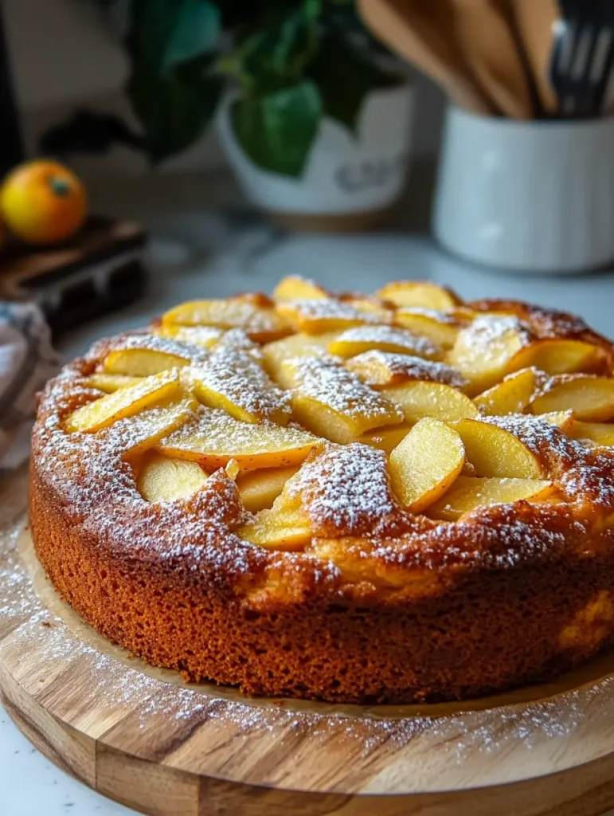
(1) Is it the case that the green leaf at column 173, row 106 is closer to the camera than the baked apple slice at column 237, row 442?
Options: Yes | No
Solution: No
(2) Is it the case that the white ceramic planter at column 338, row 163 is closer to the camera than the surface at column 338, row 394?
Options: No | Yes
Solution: No
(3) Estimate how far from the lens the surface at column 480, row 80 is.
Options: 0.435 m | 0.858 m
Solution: 0.858 m
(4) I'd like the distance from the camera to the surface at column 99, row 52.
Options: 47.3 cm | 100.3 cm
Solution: 100.3 cm
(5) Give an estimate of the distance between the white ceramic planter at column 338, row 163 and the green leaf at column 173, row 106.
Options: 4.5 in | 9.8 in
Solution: 4.5 in
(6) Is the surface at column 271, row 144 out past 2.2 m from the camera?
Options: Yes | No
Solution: No
